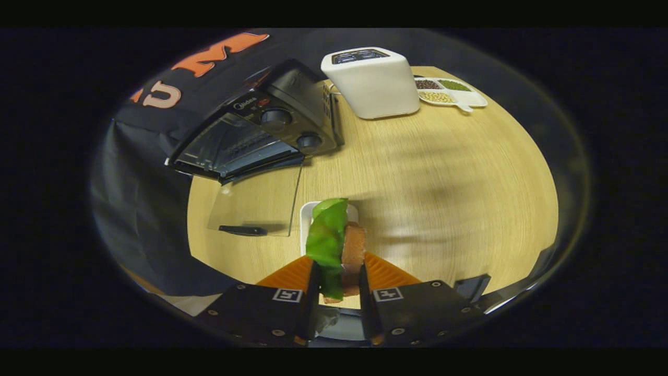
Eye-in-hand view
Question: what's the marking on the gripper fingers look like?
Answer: small black and white square tags

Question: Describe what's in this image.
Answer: A fisheye view of a gripper holding something green and leafy next to a brownish piece over a light wood table, with a black toaster oven, a white appliance and a white divided dish further back.

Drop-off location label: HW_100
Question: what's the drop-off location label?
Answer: HW_100

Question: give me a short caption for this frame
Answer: Gripper handling food near a toaster oven

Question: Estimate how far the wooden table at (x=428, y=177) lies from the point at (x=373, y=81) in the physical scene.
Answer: About 18 centimeters

